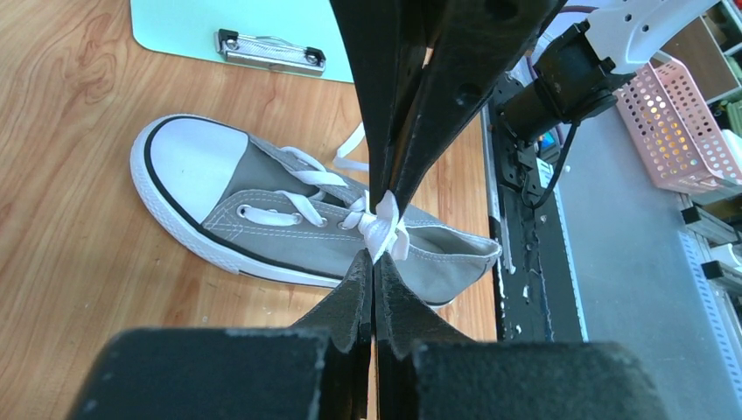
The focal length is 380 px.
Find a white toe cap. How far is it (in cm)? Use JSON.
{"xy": [197, 148], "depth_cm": 22.6}
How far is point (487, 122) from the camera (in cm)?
48.7
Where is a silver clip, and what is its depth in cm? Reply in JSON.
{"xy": [269, 52], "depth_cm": 33.5}
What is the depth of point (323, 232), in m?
0.253
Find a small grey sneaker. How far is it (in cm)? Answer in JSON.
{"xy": [266, 213], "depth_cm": 23.2}
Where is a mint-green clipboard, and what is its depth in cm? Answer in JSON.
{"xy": [176, 25], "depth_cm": 30.1}
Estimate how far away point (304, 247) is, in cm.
24.9
